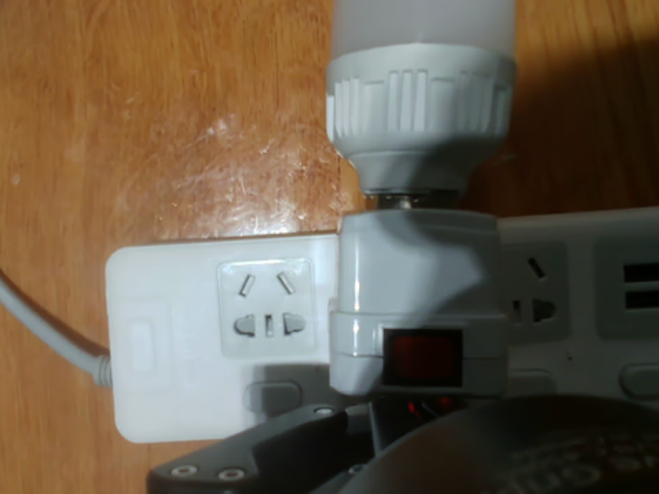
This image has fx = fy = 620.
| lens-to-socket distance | 21.8 centimeters. |
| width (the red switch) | 1.8 centimeters. |
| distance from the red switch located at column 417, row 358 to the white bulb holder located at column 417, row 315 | 1.0 centimeters. |
